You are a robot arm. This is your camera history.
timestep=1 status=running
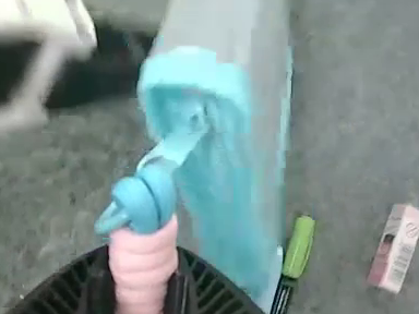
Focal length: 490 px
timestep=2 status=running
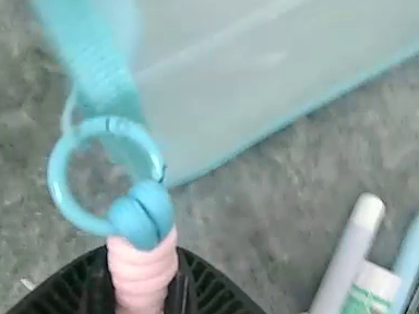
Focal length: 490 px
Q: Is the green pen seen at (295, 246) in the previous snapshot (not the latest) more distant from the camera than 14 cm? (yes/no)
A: Yes
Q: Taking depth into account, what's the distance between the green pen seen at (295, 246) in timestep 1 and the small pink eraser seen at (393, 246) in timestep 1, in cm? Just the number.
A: 7.3
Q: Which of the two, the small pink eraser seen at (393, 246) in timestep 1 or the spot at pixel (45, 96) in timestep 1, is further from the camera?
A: small pink eraser seen at (393, 246) in timestep 1
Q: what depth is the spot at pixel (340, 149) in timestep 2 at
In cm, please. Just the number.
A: 23.5
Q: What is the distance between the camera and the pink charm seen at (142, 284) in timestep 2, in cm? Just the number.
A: 11.7
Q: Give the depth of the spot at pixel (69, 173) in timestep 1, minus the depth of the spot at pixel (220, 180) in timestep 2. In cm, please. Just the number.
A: 7.2
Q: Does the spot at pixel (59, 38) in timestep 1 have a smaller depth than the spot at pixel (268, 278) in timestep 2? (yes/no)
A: Yes
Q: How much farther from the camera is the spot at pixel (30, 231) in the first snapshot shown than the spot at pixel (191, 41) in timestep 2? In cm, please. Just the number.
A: 6.7
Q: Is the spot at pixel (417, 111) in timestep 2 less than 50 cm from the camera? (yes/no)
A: Yes
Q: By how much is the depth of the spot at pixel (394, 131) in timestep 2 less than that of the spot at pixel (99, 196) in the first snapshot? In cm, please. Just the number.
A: 5.5
